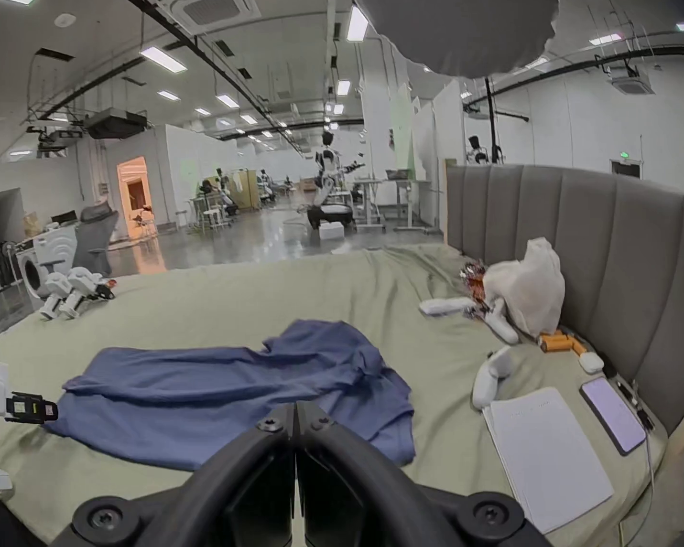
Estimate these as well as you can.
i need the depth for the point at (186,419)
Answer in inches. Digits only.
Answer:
13.1
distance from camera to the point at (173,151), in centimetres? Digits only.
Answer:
548.2
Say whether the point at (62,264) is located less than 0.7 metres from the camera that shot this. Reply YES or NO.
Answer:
NO.
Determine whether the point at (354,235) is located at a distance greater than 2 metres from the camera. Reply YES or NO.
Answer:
YES.
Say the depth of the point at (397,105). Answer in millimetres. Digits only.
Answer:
3872
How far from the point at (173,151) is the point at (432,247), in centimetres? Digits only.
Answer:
696.5
